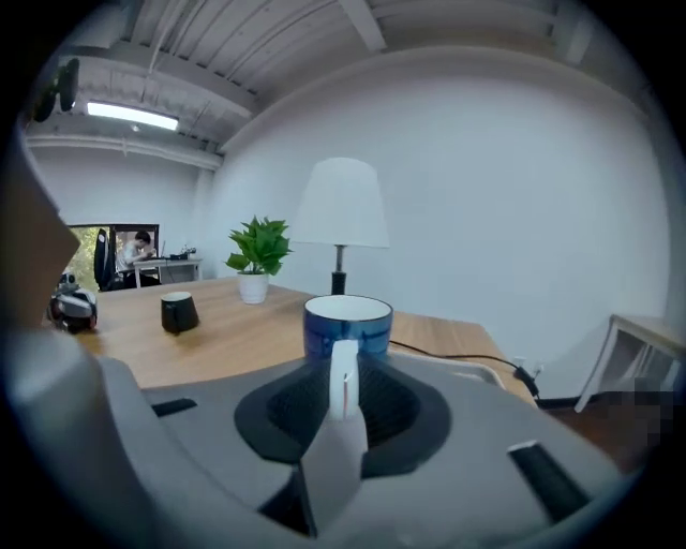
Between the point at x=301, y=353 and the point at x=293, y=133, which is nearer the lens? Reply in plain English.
The point at x=293, y=133 and the point at x=301, y=353 differ in depth, and the closer of them is the point at x=301, y=353.
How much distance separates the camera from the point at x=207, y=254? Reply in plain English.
Judging by eye, the point at x=207, y=254 is 208.0 centimetres from the camera.
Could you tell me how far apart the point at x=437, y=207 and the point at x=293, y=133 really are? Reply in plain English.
The segment joining the point at x=437, y=207 and the point at x=293, y=133 has a length of 138.6 centimetres.
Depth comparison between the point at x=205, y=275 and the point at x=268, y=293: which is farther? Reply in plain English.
In this photo, of the point at x=205, y=275 and the point at x=268, y=293, the more distant one is the point at x=205, y=275.
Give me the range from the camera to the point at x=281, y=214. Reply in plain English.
In this image, the depth of the point at x=281, y=214 is roughly 125.0 centimetres.
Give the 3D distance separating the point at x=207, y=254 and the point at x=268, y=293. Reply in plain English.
From the point at x=207, y=254 to the point at x=268, y=293 it is 237.1 centimetres.
